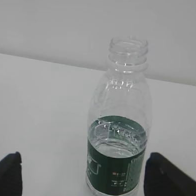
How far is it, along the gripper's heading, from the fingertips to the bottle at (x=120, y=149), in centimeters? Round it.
About 8 cm.

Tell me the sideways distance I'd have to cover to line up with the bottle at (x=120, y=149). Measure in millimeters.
Maybe 35 mm to the right.

